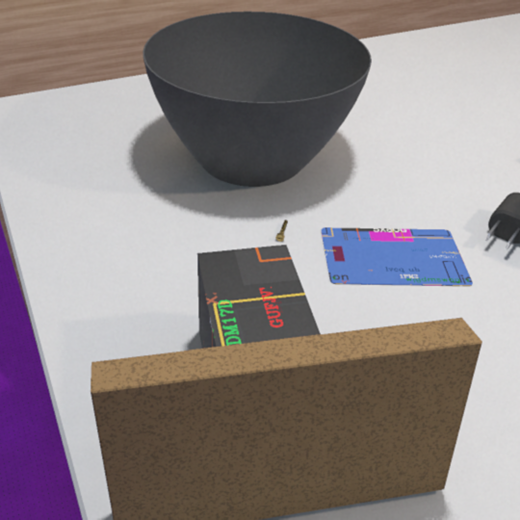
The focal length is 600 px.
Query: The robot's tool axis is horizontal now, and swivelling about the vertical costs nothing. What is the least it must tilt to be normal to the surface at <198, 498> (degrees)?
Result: 11°
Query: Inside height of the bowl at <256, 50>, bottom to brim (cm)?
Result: 7.9 centimeters
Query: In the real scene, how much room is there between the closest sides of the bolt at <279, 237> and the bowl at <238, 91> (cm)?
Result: 3.7 centimeters
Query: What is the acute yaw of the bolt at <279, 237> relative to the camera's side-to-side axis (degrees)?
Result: 76°
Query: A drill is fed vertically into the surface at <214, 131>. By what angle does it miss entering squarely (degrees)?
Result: 71°
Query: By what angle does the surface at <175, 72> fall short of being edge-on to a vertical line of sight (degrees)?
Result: 21°
